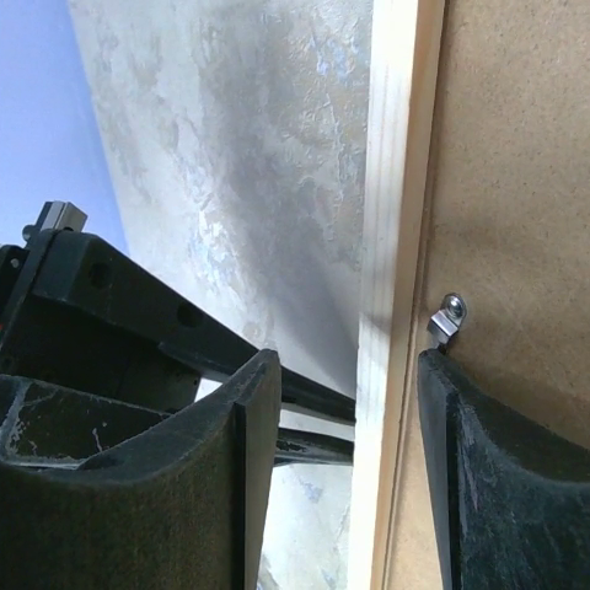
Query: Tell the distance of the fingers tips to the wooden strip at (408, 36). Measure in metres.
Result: around 0.082m
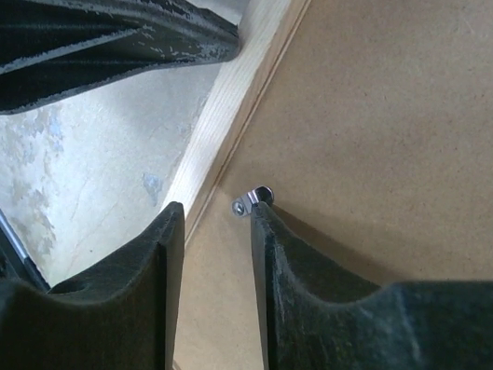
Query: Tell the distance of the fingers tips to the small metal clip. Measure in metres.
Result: around 0.017m
